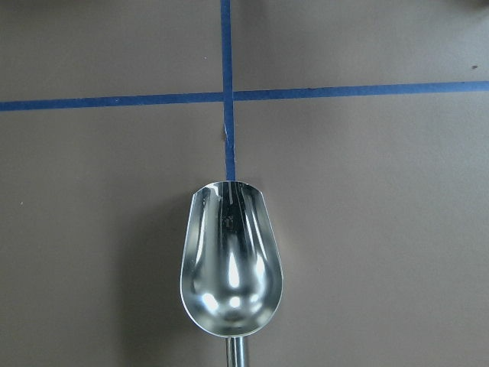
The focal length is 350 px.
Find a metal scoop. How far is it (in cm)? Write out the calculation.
Pixel: (231, 267)
Endpoints: (181, 274), (282, 274)
Size in pixels = 282 − 181 = 101 px
True size ≈ 9.6 cm
Distance = focal length × true size / size in pixels = 350 × 9.6 / 101 = 33.3 cm
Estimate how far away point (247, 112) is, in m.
0.372
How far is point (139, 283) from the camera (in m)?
0.374
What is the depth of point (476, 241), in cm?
36.7
